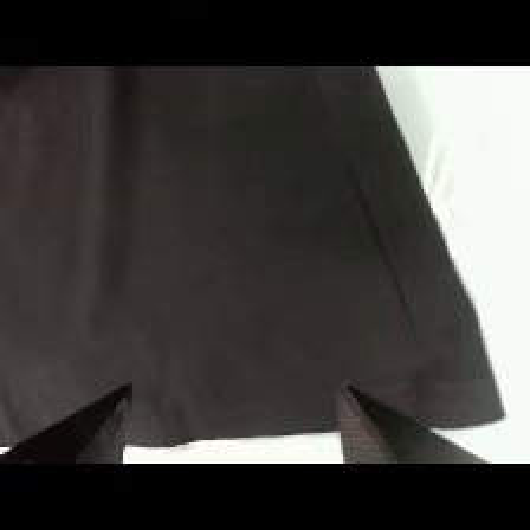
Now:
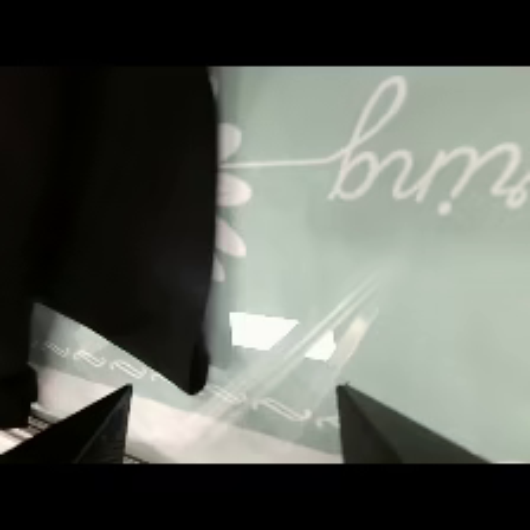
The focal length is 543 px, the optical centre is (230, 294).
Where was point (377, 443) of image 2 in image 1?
on the gripper
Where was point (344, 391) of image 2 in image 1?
on the gripper
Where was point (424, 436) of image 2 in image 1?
on the gripper
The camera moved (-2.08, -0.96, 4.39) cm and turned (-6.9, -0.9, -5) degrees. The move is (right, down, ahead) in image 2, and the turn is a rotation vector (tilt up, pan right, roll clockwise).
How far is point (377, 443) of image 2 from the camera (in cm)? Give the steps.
Match in image 1: it moves with the camera, so can't triangulate
Depth ≈ 15.8 cm
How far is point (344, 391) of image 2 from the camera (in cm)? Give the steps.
Match in image 1: it moves with the camera, so can't triangulate
Depth ≈ 18.8 cm
